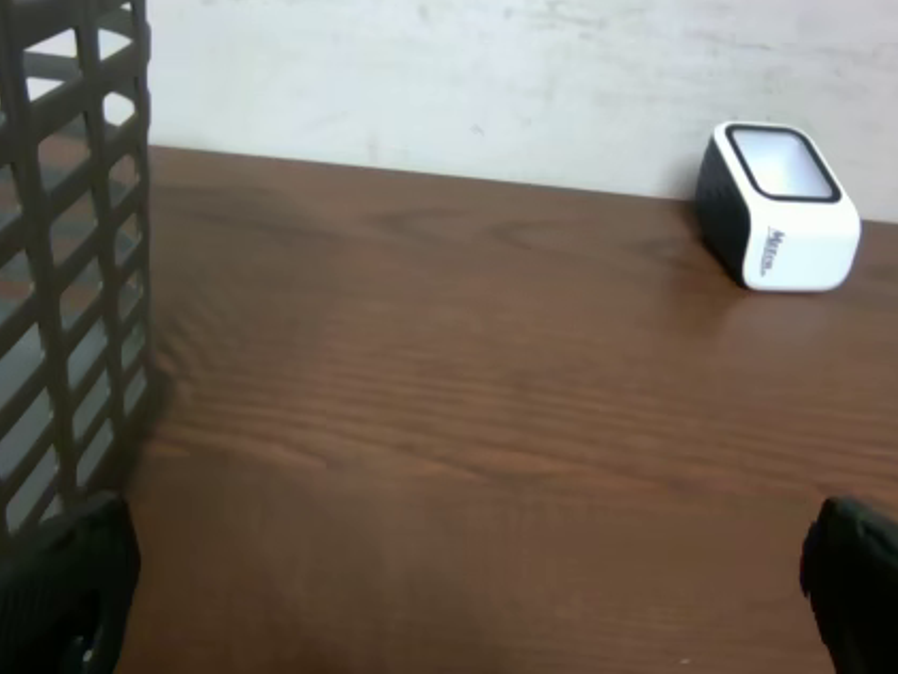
Prompt: Let's figure out how wide the white barcode scanner is. A rough figure will do. Spell it out.
Response: Five inches

Prompt: How far away does the white barcode scanner sit from the point where this was shot? A rough figure will do. Spell it out.
Response: Nineteen inches

